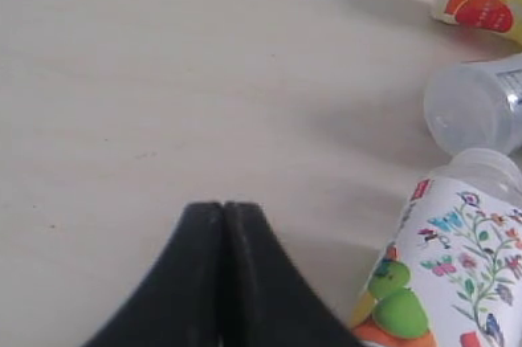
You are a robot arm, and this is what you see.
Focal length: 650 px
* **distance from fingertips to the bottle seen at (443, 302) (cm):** 16
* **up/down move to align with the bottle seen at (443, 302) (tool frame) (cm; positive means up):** -10
